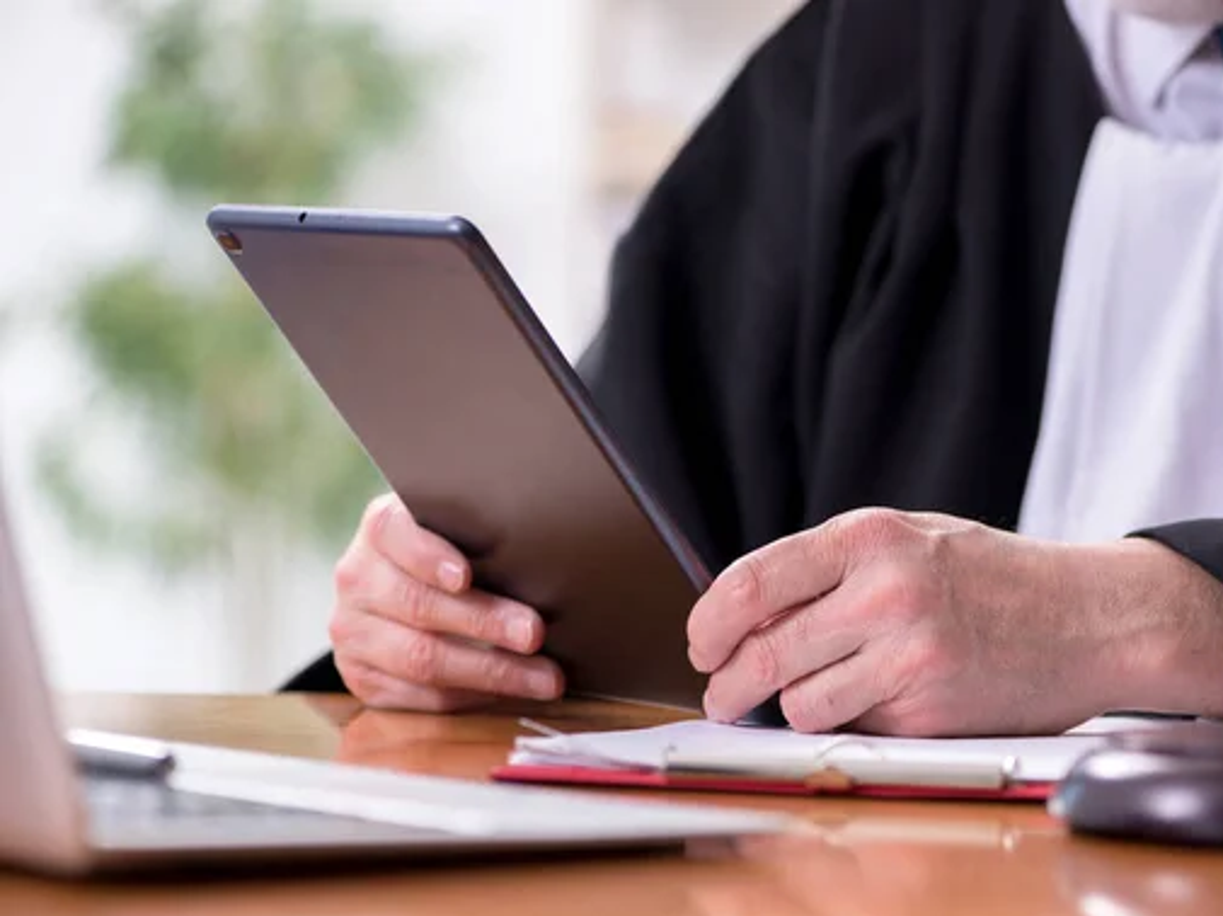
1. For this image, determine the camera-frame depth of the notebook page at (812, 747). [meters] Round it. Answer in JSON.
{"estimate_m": 1.35}
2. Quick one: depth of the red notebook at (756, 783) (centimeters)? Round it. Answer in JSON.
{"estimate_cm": 132}
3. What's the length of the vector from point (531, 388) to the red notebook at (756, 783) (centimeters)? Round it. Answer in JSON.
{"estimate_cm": 25}
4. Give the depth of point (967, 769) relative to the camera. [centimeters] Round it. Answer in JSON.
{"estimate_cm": 131}
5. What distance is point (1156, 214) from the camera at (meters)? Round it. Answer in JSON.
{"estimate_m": 2.01}
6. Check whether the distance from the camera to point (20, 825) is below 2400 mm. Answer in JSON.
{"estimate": true}
